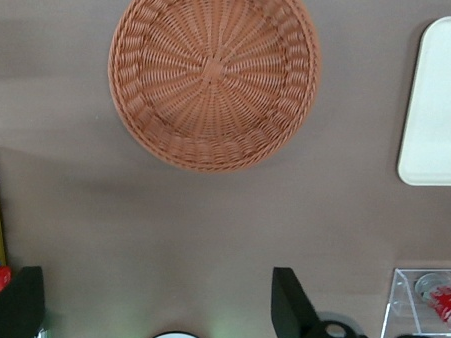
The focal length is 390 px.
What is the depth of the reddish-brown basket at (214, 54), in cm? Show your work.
True size: about 29.0 cm
Edges: (121, 18), (307, 111)
Size in pixels = sqrt((307 - 121)^2 + (111 - 18)^2) = 208 px
Depth = focal length * true size / size in pixels = 390 * 29.0 / 208 = 54.4 cm
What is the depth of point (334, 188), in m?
0.652
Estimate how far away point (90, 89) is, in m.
0.601
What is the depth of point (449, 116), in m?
0.614
